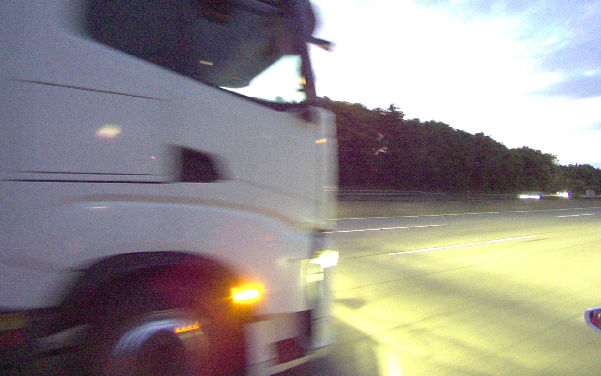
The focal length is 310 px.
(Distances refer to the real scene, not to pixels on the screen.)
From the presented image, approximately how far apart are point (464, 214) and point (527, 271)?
1481 cm

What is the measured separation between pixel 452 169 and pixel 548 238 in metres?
54.0

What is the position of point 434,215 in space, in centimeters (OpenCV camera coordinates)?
(814, 148, 1909)

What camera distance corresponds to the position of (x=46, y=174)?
1.55m

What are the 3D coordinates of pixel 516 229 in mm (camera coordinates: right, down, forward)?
(8660, 1540, 12489)

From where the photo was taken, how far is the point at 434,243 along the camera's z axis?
8883 mm

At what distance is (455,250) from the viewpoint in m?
7.85

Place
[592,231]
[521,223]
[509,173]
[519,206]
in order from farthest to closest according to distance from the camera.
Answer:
1. [509,173]
2. [519,206]
3. [521,223]
4. [592,231]

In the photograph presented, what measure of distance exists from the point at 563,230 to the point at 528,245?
564cm

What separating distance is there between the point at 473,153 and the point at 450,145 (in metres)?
8.66

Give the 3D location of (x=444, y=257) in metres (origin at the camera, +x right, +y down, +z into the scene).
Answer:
(3.22, 1.47, 7.03)

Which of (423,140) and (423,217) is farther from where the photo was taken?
(423,140)

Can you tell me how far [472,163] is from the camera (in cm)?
6540

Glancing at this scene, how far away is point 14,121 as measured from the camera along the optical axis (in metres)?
1.48

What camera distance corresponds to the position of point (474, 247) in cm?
842

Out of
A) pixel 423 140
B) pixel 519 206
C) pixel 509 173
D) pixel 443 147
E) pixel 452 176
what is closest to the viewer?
pixel 519 206

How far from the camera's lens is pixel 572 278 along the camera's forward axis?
556cm

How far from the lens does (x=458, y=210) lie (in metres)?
21.5

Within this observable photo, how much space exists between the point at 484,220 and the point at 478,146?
61.1m

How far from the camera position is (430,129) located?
193 ft

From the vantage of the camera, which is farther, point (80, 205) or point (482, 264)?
point (482, 264)

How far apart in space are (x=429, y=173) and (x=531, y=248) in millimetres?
53826

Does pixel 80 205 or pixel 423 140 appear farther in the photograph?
pixel 423 140
